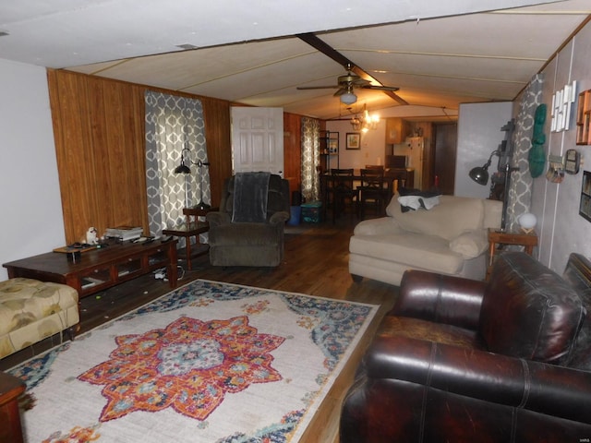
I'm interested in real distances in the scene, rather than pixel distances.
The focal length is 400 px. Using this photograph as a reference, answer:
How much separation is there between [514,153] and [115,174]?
14.5ft

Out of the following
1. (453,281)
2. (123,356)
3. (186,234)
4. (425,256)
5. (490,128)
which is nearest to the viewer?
(453,281)

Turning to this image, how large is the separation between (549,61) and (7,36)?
3909mm

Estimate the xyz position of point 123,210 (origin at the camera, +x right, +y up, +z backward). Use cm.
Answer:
(-191, 12, -444)

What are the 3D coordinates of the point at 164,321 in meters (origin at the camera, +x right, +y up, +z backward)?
(-1.03, -0.79, -3.15)

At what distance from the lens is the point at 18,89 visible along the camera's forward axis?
10.8 feet

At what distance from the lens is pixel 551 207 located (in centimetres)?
297

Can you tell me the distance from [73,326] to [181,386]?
44.9 inches

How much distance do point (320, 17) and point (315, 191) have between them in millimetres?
7219

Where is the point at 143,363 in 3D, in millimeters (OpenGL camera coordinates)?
(-963, -898, -2531)

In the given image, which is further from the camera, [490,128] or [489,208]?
[490,128]

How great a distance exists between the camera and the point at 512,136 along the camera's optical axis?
16.1 feet

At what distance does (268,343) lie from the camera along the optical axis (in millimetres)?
2781

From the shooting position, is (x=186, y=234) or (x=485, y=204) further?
(x=186, y=234)

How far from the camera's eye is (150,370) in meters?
2.45

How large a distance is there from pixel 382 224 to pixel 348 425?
2661 millimetres

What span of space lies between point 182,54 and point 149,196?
1.78 metres

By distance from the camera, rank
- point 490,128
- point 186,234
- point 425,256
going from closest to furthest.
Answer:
point 425,256, point 186,234, point 490,128

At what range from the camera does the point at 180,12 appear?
2.03m

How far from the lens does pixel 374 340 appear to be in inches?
61.6

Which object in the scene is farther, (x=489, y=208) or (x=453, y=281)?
(x=489, y=208)

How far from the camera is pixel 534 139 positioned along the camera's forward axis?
3418mm

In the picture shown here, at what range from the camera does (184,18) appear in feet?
6.98
